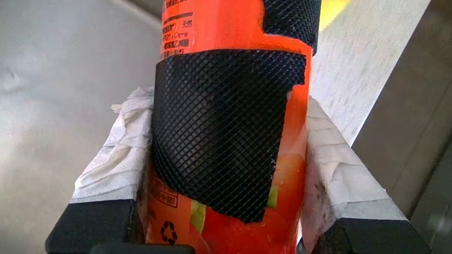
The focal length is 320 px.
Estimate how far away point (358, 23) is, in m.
0.257
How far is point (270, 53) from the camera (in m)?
0.096
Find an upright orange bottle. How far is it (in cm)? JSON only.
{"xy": [215, 6], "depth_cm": 9.9}
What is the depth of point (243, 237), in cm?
9.8
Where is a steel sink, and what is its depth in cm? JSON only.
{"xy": [26, 45], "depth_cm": 42.4}
